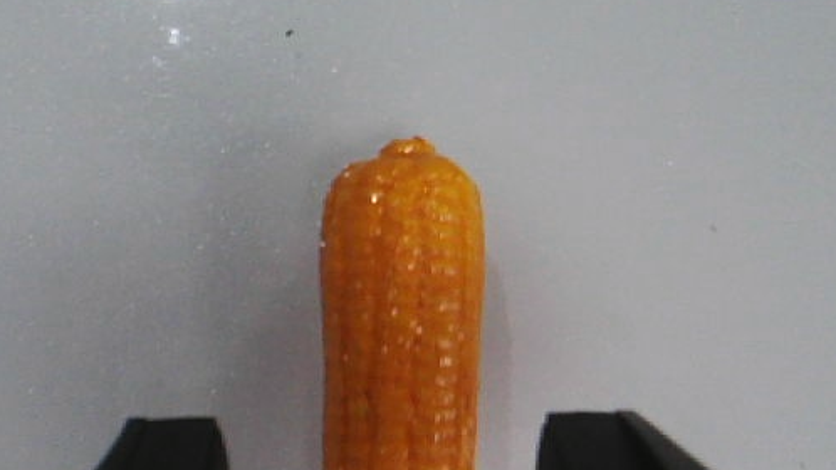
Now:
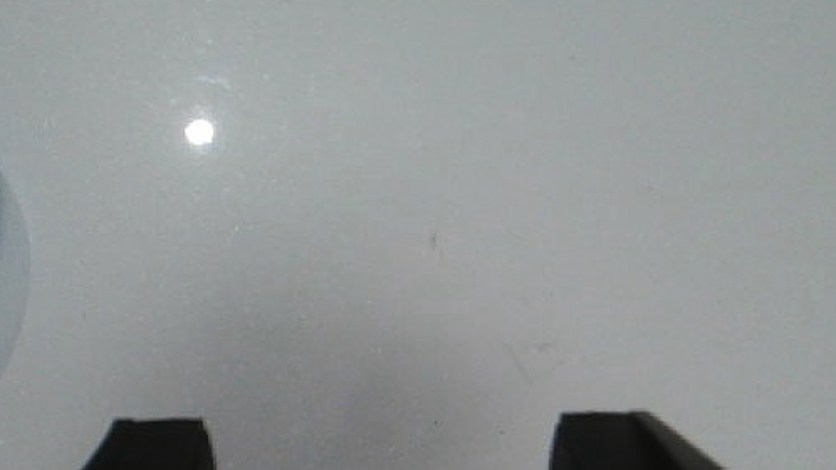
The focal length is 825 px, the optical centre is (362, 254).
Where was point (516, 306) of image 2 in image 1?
out of view
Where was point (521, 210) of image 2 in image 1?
hidden
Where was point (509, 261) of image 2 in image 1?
out of view
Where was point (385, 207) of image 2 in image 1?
hidden
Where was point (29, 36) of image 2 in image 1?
out of view
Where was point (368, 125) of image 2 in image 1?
hidden
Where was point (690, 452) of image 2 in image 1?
on the gripper
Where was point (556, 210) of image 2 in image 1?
out of view
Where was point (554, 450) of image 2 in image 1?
on the gripper
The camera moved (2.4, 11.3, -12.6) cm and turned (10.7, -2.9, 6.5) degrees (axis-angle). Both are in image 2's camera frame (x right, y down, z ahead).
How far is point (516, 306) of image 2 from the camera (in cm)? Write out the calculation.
Match in image 1: out of view, so can't triangulate
Depth ≈ 33.4 cm
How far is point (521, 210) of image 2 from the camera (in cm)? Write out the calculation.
Match in image 1: hidden, so can't triangulate
Depth ≈ 34.8 cm
